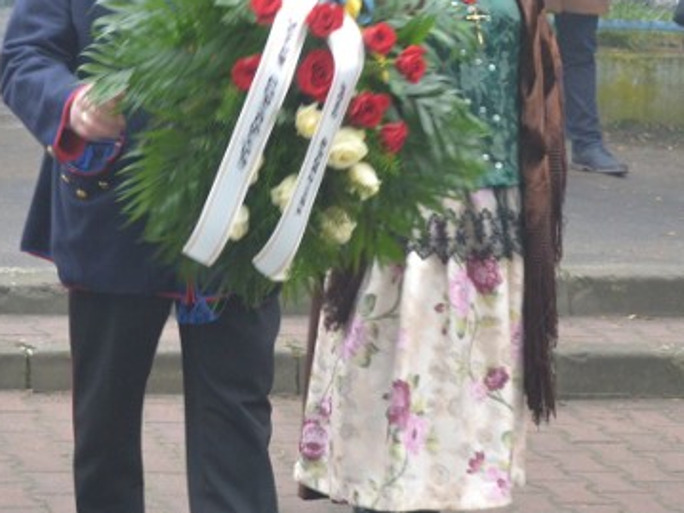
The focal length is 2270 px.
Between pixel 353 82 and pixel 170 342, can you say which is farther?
pixel 170 342

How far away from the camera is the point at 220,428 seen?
17.3 feet

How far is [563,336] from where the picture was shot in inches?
329

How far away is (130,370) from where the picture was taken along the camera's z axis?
5.44m

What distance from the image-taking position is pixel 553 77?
601 cm

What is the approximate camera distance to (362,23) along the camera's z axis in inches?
190

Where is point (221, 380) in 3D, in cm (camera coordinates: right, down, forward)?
(-28, 29, 526)

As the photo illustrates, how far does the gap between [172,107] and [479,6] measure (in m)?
1.40

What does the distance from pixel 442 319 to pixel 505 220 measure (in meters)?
0.31

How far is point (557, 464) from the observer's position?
7.31 m

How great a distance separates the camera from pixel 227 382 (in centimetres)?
526

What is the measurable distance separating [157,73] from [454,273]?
1480mm

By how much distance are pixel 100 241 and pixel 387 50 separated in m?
0.90

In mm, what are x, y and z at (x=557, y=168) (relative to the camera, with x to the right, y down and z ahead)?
(570, -233, 6061)

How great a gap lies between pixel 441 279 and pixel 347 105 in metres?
1.28

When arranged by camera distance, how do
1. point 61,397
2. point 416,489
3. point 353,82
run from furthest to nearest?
point 61,397 → point 416,489 → point 353,82

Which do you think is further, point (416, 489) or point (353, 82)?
point (416, 489)

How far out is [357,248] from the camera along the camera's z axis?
193 inches

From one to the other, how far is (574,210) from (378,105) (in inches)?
228

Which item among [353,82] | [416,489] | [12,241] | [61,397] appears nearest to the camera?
[353,82]

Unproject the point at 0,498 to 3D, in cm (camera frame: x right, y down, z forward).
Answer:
(-98, 70, 649)

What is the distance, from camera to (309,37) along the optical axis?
4671 mm
